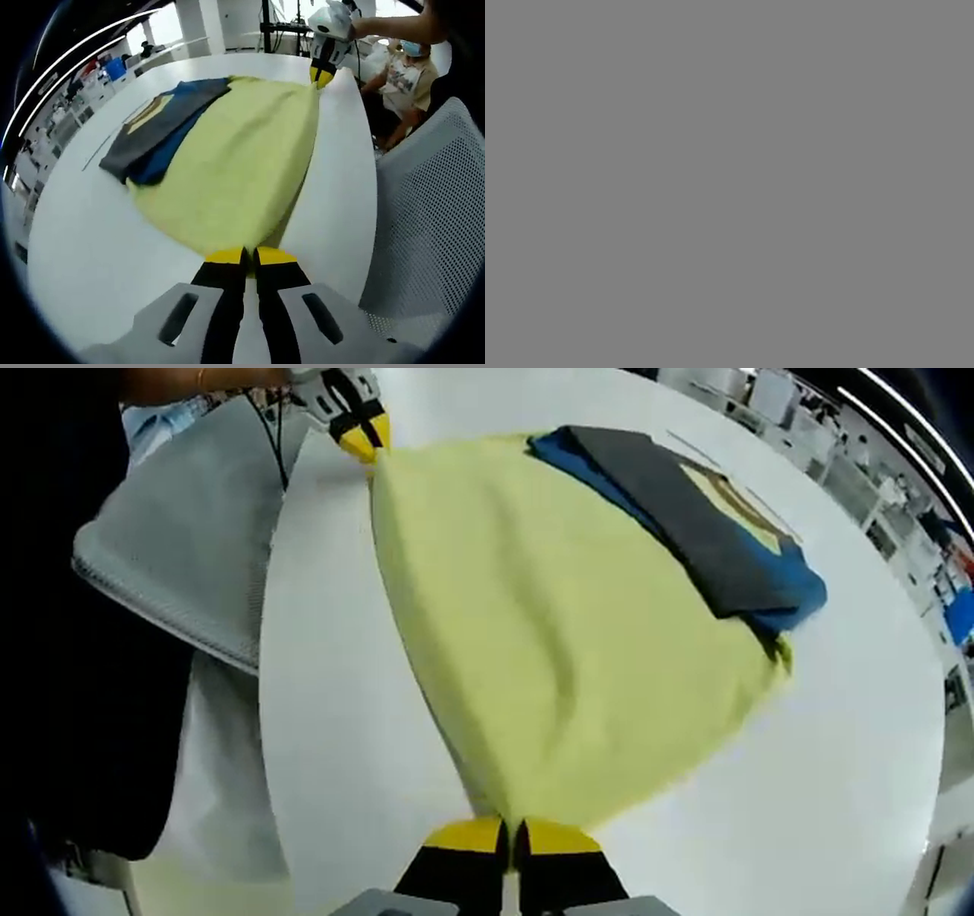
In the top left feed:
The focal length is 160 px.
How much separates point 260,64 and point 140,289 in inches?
23.09

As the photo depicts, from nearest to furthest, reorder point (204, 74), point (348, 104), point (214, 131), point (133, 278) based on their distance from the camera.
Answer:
1. point (133, 278)
2. point (214, 131)
3. point (348, 104)
4. point (204, 74)

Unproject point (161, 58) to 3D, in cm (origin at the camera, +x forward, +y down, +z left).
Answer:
(201.6, -219.9, 162.3)

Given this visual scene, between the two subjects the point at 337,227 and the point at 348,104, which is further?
the point at 348,104

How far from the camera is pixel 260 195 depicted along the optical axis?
0.160 m

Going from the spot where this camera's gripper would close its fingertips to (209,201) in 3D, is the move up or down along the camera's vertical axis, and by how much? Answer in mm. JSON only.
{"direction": "up", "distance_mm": 26}

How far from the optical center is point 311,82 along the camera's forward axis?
278 mm

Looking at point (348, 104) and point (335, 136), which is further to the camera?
point (348, 104)

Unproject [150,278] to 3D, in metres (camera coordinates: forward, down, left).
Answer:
(0.119, 0.105, 0.104)

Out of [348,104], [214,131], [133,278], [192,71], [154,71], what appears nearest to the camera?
[133,278]

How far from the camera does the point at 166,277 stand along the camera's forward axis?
12.1cm

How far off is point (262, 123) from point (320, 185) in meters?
0.126

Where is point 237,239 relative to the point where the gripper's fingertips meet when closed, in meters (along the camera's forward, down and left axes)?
(0.009, 0.003, 0.008)

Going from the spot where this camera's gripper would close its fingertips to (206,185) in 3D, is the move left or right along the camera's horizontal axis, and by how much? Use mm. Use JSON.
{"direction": "left", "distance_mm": 46}

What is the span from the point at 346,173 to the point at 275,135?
0.347ft

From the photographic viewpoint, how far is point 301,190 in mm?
165

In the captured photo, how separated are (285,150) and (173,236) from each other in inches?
6.23

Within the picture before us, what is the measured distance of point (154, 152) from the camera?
8.36 inches

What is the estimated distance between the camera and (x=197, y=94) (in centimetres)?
31.0

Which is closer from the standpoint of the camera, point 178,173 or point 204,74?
point 178,173

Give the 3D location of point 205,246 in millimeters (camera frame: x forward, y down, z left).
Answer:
(138, 64, 42)

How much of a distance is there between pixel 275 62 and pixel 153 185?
19.79 inches

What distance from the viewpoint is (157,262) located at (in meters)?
0.131

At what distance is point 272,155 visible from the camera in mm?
188

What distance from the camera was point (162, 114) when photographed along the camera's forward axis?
28.5 cm

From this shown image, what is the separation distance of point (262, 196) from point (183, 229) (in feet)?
0.288

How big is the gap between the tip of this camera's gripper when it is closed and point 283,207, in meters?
0.051
